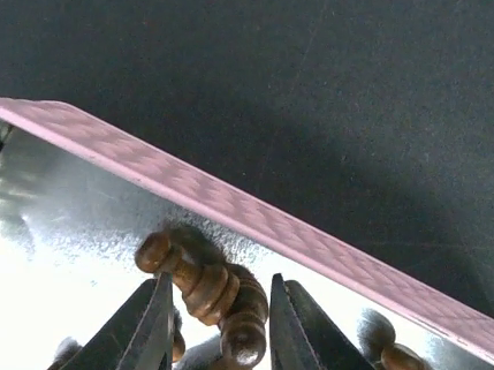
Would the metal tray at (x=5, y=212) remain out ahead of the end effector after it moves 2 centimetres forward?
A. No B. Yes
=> B. Yes
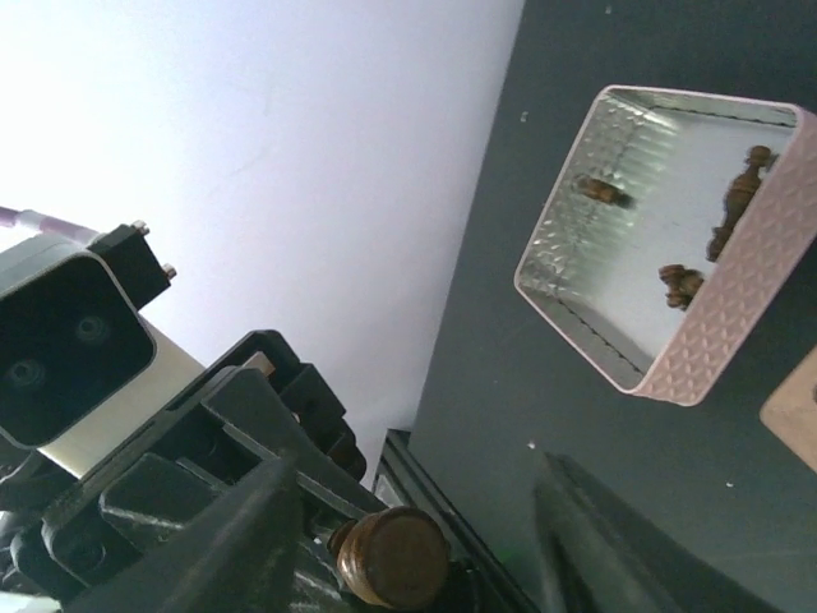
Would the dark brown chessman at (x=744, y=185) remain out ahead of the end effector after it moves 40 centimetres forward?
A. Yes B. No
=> B. No
